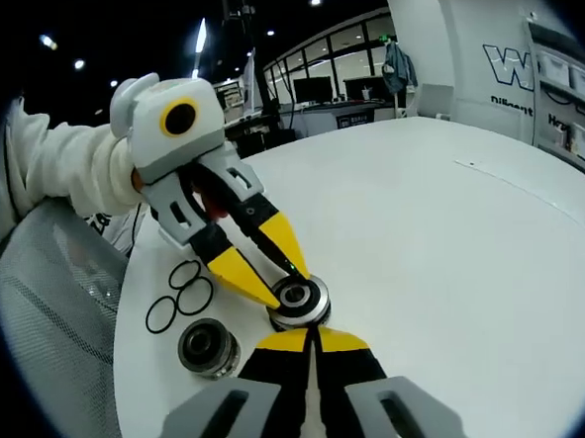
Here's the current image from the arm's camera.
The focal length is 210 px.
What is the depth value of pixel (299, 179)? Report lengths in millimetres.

342 mm

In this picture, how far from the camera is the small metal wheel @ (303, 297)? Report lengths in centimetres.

12.2 cm

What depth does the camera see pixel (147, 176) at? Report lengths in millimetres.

124 mm

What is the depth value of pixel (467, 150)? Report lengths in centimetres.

33.5 cm

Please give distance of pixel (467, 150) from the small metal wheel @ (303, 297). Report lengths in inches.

19.3 in

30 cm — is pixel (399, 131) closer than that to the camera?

nope

